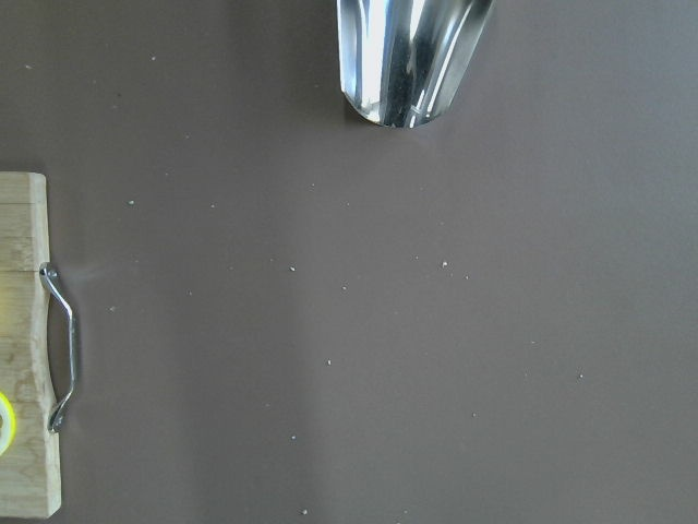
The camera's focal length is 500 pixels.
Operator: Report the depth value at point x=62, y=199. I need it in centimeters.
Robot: That's 34.4cm.
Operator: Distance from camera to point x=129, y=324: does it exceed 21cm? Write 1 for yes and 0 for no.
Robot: 1
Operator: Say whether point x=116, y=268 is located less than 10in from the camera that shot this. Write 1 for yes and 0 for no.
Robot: 0
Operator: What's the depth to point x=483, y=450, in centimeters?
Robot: The camera is 35.2cm from point x=483, y=450.
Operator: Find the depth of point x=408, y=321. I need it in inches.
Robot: Around 13.6in.
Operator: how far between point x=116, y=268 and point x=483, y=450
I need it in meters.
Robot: approx 0.284m
